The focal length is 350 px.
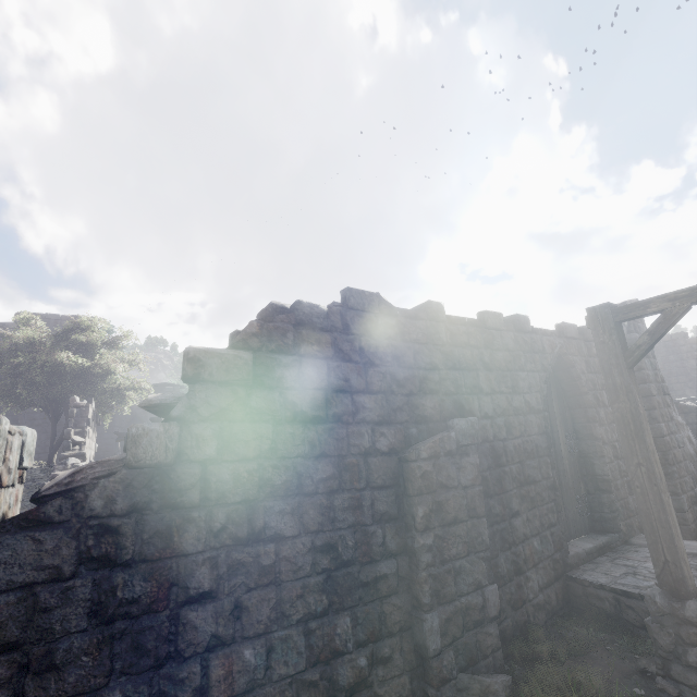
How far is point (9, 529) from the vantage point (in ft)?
8.93

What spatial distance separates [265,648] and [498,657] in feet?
10.8

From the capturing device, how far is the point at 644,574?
6086 millimetres

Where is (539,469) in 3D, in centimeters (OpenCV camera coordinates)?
(364, 231, 663)

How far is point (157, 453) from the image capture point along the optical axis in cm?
331

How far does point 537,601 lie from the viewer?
5.70m

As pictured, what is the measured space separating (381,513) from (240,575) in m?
1.83

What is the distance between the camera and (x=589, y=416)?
8078 mm

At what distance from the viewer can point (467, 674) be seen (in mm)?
4242

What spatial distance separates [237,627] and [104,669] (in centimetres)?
107

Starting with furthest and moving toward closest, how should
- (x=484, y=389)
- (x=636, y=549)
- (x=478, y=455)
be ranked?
1. (x=636, y=549)
2. (x=484, y=389)
3. (x=478, y=455)

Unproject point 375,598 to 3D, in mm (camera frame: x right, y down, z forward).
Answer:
(320, 2995, 4176)

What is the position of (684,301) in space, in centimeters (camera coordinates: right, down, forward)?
(401, -56, 416)

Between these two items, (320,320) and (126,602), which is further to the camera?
(320,320)

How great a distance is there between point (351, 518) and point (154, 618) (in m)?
2.14

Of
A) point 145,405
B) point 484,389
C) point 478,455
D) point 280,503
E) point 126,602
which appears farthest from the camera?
point 484,389

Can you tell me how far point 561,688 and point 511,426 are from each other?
11.5ft

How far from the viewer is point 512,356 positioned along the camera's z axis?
688 centimetres

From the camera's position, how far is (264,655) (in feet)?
11.2

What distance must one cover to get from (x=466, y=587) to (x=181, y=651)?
3472 millimetres

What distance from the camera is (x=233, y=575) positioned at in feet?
11.3

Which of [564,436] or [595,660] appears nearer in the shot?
[595,660]

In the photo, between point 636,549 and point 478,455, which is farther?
point 636,549
